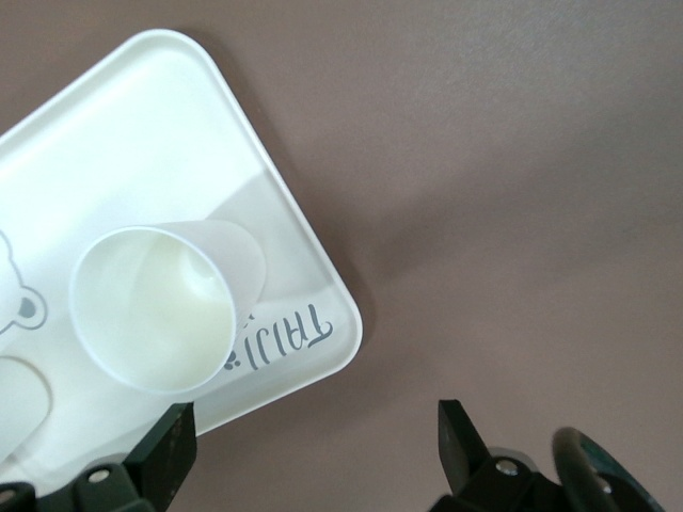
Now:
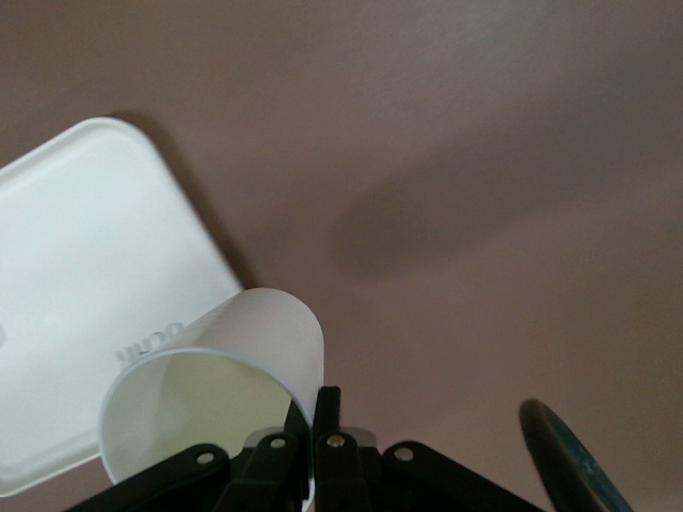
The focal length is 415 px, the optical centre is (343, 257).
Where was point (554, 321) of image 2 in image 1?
out of view
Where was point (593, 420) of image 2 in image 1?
out of view
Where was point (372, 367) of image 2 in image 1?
[479, 345]
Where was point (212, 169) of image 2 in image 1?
[282, 94]
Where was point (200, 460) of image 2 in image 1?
on the gripper
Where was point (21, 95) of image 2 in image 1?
[70, 22]
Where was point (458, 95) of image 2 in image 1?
out of view
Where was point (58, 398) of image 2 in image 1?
[103, 386]
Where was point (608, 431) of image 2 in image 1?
out of view
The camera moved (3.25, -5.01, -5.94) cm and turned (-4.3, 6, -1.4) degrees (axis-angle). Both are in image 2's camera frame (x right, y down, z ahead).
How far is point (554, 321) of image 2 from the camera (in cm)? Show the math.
Same point in image 1: out of view, so can't triangulate
Depth ≈ 31.1 cm
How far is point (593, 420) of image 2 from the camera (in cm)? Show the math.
Same point in image 1: out of view, so can't triangulate
Depth ≈ 34.0 cm
